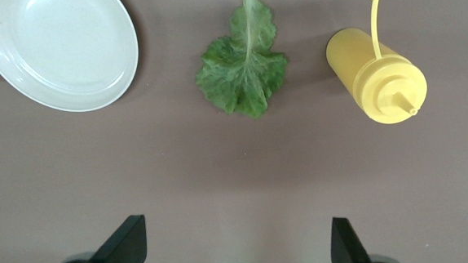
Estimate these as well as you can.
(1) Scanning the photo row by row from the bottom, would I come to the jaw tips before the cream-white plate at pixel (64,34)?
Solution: yes
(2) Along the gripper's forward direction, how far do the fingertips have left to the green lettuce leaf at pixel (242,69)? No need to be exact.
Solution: approx. 28 cm
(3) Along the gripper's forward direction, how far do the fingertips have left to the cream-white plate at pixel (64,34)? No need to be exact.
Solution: approx. 27 cm
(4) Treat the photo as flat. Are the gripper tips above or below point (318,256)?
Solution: above
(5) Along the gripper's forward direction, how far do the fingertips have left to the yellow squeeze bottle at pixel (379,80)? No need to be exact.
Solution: approx. 13 cm
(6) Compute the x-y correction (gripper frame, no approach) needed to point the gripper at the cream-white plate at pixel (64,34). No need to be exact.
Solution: left: 25 cm, then up: 13 cm
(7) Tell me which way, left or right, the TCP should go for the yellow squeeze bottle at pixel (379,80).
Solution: right
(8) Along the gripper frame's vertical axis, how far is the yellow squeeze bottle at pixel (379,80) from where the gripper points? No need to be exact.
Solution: up: 7 cm
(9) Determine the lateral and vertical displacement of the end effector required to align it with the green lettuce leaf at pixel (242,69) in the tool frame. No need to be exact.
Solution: left: 1 cm, then up: 8 cm
